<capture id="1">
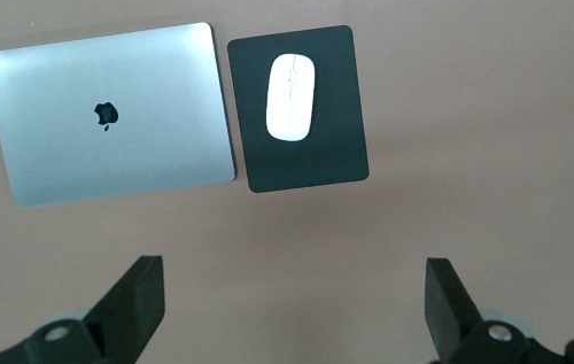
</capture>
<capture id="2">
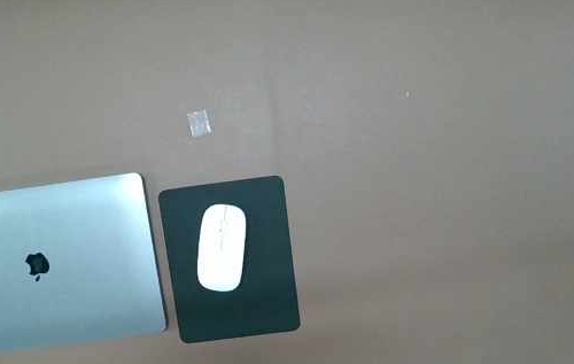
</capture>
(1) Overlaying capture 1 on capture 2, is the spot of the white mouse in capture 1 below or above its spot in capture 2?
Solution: Above
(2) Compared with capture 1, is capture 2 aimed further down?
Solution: No
